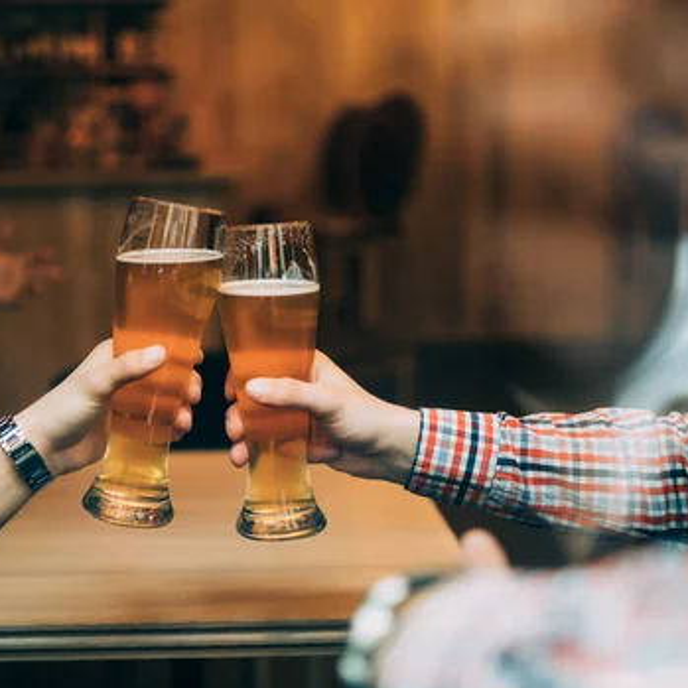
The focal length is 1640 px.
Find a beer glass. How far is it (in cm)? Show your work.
Location: (146, 320)
Opposite edges: (127, 525), (178, 206)
Span in the image = sqrt((178 - 127)^2 + (525 - 206)^2) = 323 px
Actual span: about 21.2 cm
Depth = focal length * actual span / span in the image = 1640 * 21.2 / 323 = 107.6 cm
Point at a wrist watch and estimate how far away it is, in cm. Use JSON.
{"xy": [373, 639], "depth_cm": 83.9}
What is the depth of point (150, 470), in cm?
112.6
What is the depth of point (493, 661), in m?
0.79
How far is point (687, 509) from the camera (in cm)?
116.8
